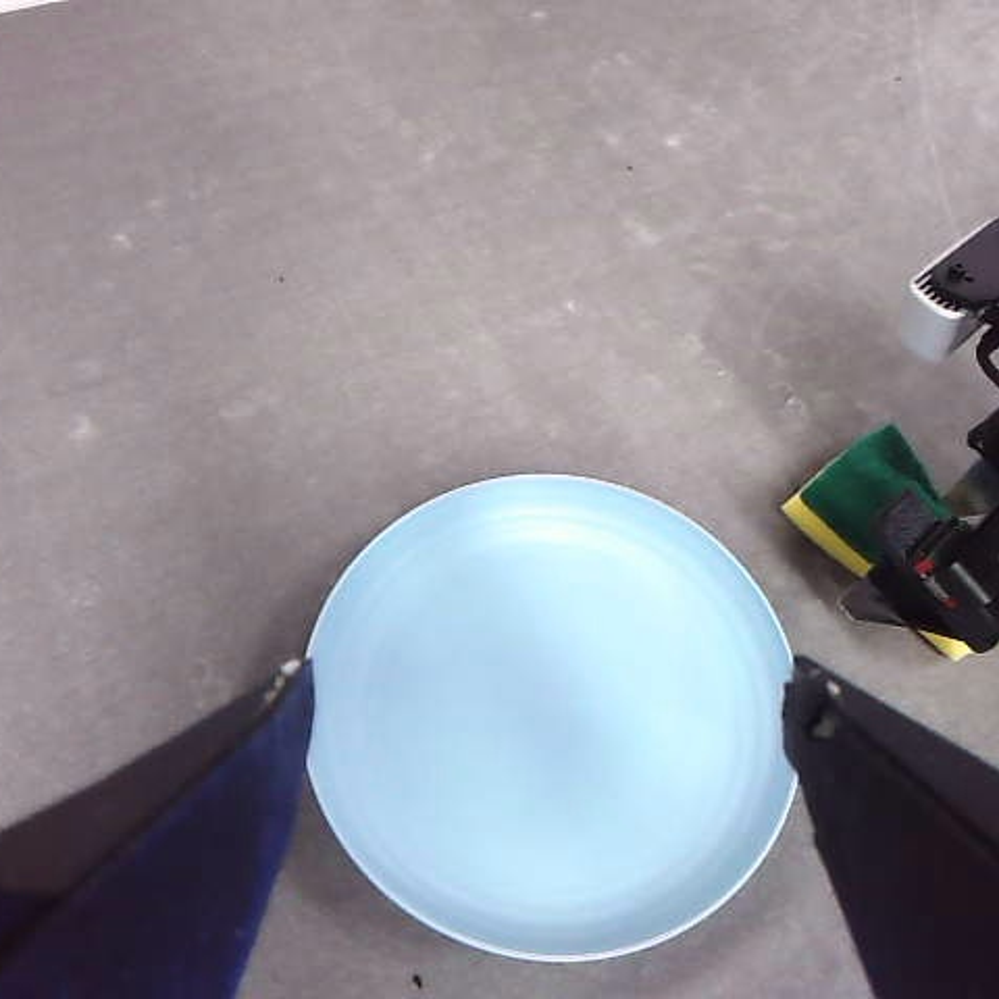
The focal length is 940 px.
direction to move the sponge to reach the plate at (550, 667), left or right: left
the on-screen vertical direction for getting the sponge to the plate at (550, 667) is down
